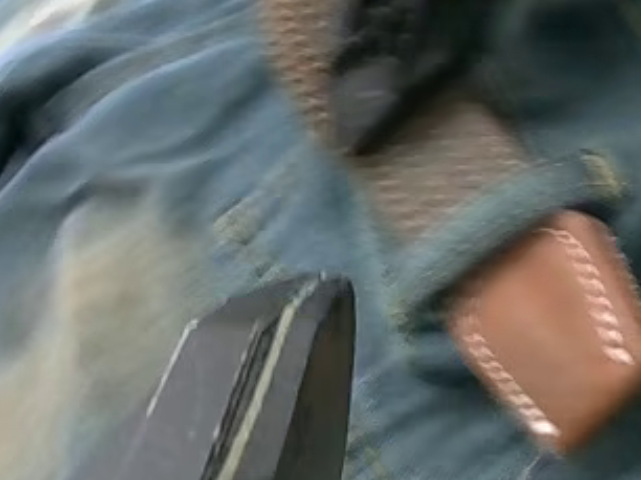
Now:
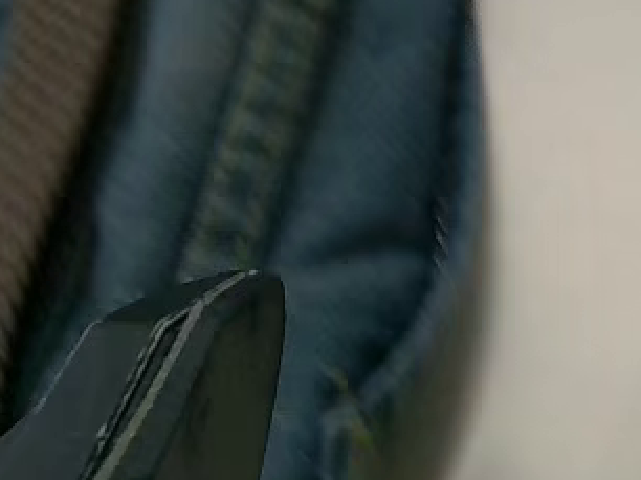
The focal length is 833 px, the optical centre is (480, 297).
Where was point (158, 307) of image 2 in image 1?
on the gripper
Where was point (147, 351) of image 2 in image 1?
on the gripper
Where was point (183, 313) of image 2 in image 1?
on the gripper
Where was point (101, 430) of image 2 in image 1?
on the gripper
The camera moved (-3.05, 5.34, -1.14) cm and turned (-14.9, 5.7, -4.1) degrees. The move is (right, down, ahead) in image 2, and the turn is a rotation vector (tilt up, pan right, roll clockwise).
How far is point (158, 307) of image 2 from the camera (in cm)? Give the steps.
Match in image 1: it moves with the camera, so can't triangulate
Estimated depth ≈ 7.7 cm
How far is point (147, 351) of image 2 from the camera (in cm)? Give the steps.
Match in image 1: it moves with the camera, so can't triangulate
Estimated depth ≈ 6.9 cm
